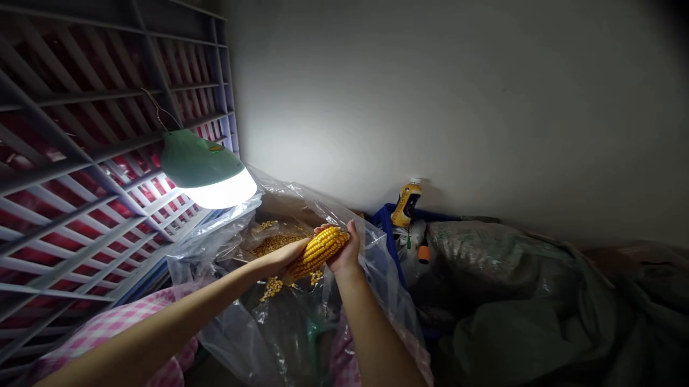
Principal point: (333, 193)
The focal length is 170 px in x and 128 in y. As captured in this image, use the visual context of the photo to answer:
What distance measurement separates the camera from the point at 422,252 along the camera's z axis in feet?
1.626

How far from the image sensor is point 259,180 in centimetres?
59.3

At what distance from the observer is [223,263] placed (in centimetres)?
43.4

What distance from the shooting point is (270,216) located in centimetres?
72.7

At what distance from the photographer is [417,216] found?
2.263ft

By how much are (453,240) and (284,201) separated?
1.919 feet

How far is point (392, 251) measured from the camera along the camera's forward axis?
1.556ft

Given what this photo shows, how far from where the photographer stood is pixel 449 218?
687 millimetres

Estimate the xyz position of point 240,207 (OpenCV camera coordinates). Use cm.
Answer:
(-19.7, 4.0, 35.9)

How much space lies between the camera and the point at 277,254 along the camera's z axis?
10.80 inches

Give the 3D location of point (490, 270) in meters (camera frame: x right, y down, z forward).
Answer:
(0.391, 0.255, 0.418)

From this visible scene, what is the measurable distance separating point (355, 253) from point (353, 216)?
0.740ft

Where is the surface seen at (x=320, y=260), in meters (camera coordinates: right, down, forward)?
(-0.022, 0.151, 0.284)

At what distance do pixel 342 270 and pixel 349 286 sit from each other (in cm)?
3.0

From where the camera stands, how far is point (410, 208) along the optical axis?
0.559 m
